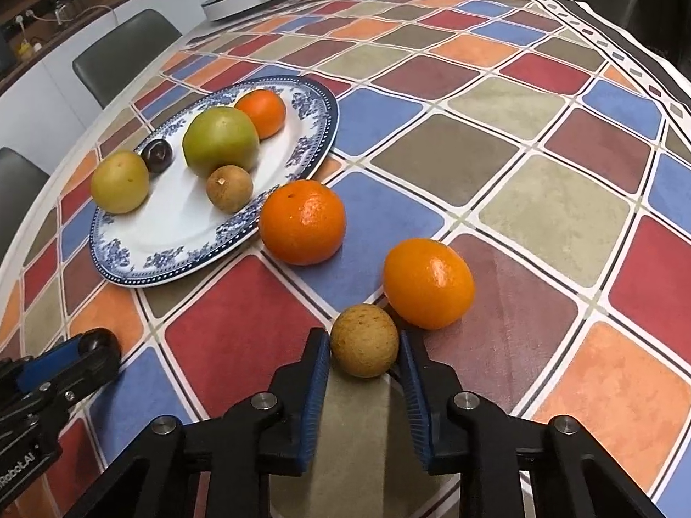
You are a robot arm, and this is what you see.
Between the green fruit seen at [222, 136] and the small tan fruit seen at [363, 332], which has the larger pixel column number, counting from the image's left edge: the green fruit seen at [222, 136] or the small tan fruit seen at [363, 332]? the small tan fruit
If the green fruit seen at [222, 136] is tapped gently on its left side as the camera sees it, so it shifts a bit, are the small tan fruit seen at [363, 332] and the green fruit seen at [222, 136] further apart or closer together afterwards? closer together
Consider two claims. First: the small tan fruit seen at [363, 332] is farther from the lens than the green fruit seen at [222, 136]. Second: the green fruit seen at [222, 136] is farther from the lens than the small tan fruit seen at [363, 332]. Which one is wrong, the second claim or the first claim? the first claim
